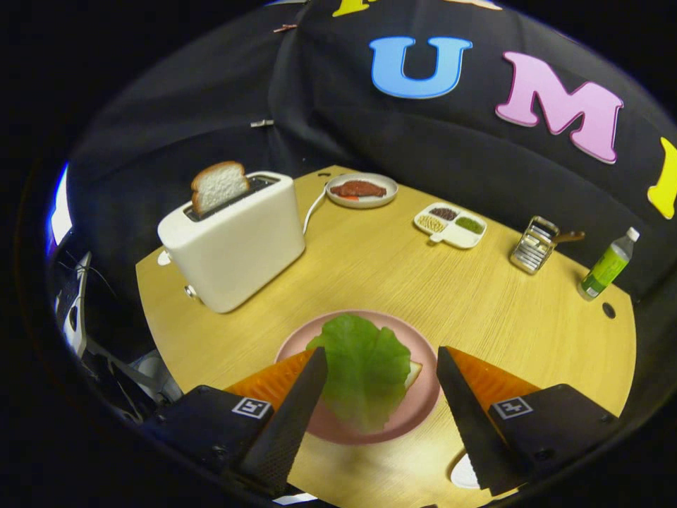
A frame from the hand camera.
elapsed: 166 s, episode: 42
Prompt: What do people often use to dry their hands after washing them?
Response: A towel

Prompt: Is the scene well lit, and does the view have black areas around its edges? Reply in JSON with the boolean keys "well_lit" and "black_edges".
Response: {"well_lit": true, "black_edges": true}

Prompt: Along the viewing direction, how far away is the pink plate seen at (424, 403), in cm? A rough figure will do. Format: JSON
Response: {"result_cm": 19}

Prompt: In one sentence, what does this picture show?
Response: It shows a wide-angle view from a gripper over a table set with sandwich ingredients, a toaster and a few other items.

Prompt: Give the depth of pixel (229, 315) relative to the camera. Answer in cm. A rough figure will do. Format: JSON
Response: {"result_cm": 32}

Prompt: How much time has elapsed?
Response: 166 seconds

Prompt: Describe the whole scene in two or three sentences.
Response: A two-fingered gripper is held over a pink plate with a green lettuce leaf on it, on a light wooden table. A white toaster with a slice of bread sticking out stands to the left, and a dish of reddish food, a divided white dish, a metal item and a green-labelled bottle are set out farther back. Behind the table hangs dark fabric with large colourful letters on it.

